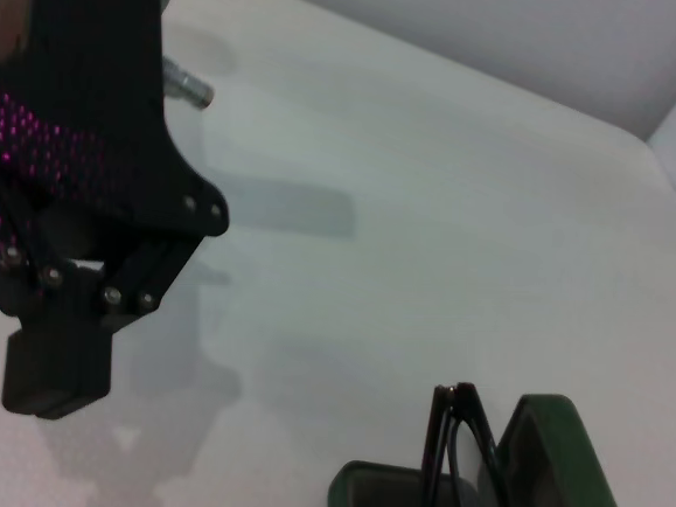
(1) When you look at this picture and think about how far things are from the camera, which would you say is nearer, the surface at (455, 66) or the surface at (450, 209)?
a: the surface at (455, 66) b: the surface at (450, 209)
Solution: b
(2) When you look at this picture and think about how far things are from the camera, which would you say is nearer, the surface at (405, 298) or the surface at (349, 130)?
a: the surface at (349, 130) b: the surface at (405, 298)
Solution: b
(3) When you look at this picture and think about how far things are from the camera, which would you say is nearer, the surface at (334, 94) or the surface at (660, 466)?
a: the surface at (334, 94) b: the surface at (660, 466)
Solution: b
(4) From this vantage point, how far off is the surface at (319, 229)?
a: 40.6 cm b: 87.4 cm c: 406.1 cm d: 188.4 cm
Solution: a
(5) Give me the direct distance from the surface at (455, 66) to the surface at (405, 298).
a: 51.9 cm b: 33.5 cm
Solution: b
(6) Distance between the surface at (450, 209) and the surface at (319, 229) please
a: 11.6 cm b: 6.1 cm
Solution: a
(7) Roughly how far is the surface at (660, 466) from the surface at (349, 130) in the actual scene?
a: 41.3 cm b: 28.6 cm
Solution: b
